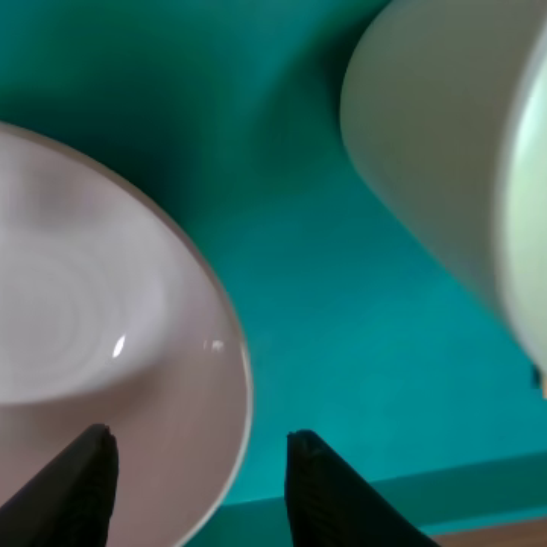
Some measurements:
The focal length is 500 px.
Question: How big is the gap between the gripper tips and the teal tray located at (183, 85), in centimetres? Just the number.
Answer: 8.7

